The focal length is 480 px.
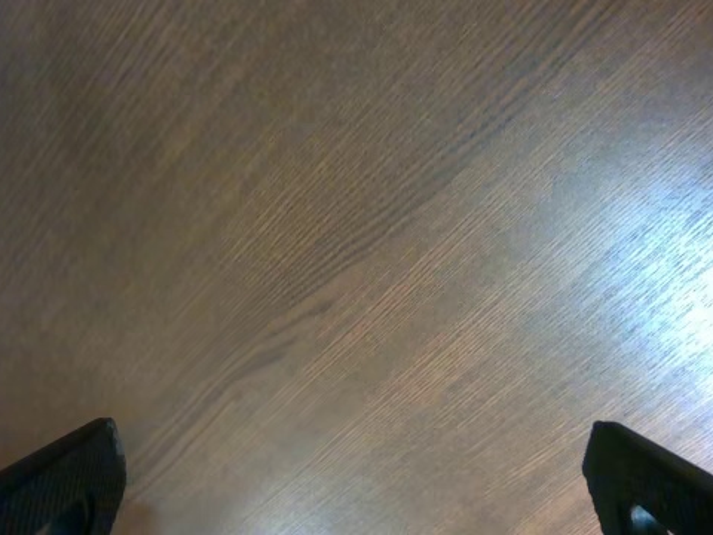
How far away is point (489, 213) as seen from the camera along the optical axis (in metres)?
0.29

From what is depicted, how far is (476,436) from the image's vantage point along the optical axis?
1.113 ft

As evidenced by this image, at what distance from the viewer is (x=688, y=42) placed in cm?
26.1

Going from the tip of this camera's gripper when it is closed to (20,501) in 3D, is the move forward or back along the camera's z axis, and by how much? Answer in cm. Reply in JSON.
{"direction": "back", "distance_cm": 2.9}

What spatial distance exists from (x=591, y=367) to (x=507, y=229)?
0.368 ft

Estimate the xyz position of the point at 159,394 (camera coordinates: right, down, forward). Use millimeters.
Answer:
(-142, 92, 348)

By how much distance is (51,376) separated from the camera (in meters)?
0.35

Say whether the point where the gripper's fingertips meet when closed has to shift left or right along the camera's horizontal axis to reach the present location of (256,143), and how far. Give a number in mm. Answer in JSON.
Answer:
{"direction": "left", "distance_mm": 61}

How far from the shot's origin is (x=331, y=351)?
32.8 cm

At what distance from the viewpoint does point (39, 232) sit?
319 millimetres

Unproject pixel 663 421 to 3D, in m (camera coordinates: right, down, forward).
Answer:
(0.209, 0.105, 0.326)

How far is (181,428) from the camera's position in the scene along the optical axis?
0.35 metres

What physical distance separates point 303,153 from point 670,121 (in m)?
0.21

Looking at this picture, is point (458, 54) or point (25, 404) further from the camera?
point (25, 404)

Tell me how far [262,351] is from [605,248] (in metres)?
0.23

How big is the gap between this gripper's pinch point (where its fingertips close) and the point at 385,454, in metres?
0.27

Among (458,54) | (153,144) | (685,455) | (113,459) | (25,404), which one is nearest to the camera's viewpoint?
(113,459)

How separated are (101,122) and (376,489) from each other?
0.31 m

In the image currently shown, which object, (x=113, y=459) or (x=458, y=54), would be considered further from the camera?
(x=458, y=54)

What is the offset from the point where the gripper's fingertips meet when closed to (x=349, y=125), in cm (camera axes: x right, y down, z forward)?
(-0.4, -11.9, 19.1)

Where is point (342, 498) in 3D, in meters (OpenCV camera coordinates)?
(-0.010, 0.174, 0.362)

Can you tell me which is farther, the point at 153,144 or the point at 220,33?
the point at 153,144

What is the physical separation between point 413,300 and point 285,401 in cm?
11.7

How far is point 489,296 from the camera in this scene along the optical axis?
0.31m

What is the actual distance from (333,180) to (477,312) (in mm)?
126

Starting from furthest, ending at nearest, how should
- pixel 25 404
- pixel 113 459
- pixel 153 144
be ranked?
1. pixel 25 404
2. pixel 153 144
3. pixel 113 459

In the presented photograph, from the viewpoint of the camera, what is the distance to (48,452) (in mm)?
76
